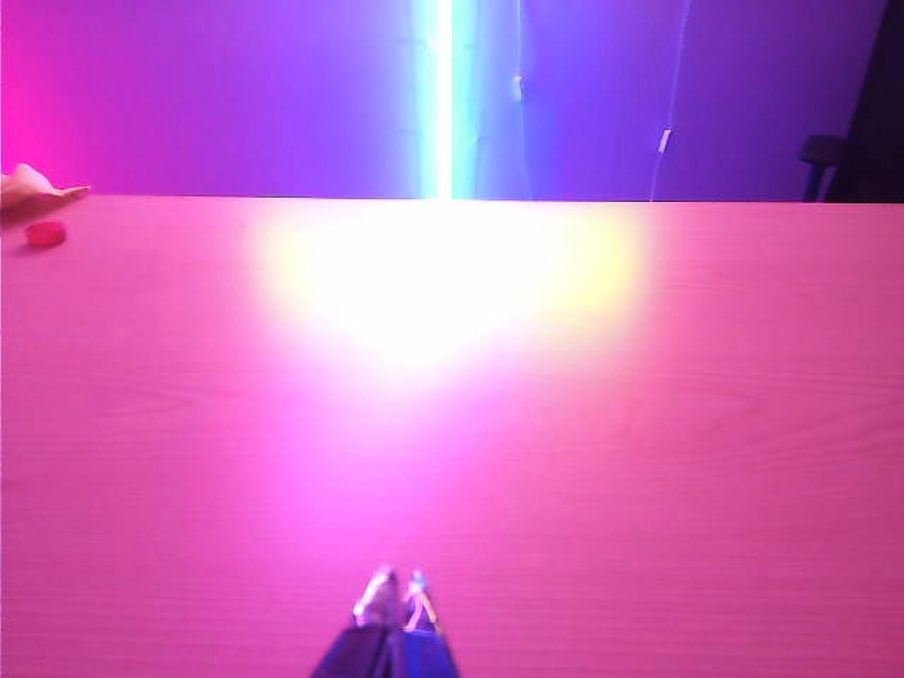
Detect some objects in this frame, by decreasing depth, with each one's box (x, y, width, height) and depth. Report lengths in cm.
- glowing tube light: [435, 0, 20, 199], 169.7 cm
- black chair: [799, 136, 47, 66], 144.7 cm
- crumpled orange paper: [0, 164, 90, 45], 65.3 cm
- red bottle cap: [25, 220, 41, 27], 58.5 cm

